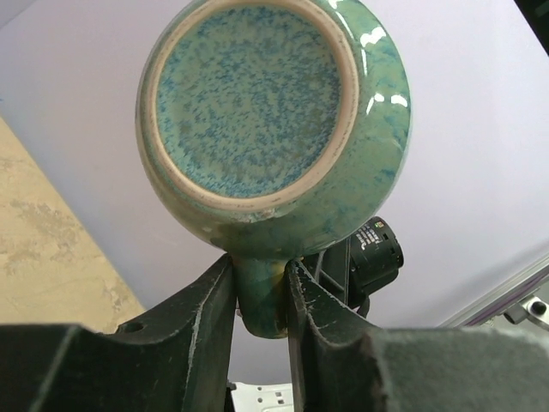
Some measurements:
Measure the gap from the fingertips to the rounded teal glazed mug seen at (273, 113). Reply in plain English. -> Straight-line range from the fingertips to the rounded teal glazed mug seen at (273, 113): 7.2 cm.
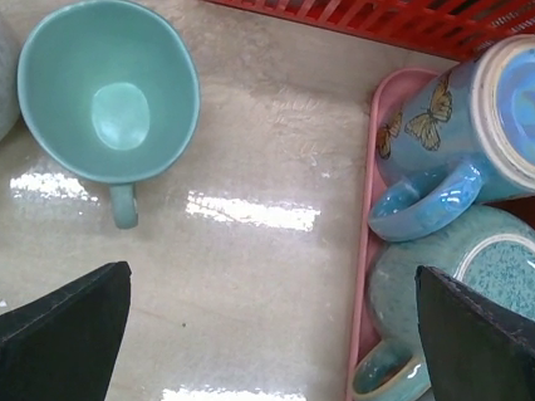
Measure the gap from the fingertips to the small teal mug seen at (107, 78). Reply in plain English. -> Straight-line range from the fingertips to the small teal mug seen at (107, 78): 19.8 cm.
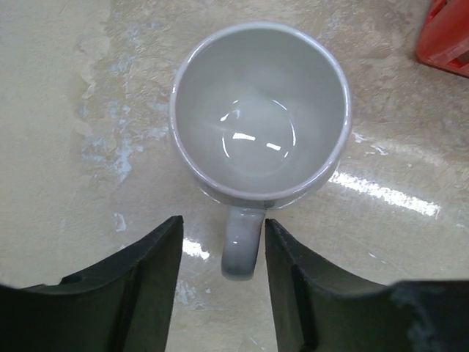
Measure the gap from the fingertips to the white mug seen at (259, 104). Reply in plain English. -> Straight-line range from the fingertips to the white mug seen at (259, 104): 7.1 cm.
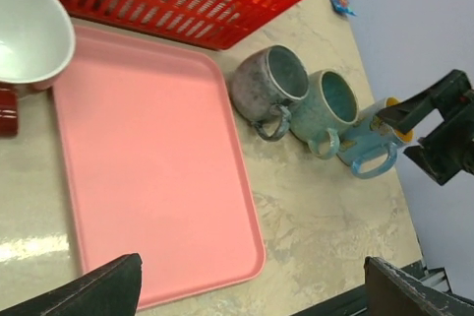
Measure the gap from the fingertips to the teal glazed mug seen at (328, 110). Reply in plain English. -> Straight-line range from the fingertips to the teal glazed mug seen at (328, 110): 43.7 cm.
